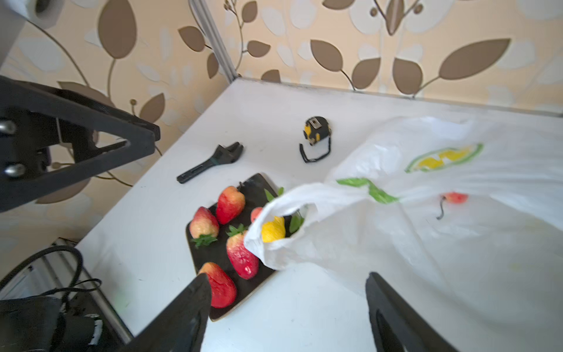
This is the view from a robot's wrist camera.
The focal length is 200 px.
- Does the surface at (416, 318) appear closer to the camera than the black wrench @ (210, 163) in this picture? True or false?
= True
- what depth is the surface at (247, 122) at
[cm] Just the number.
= 62.2
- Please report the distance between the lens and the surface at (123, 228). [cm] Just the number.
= 49.9
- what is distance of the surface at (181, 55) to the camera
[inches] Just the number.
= 26.3
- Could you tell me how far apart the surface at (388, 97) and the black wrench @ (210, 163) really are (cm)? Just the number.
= 51.4
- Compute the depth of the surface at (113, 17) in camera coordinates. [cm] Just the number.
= 50.4
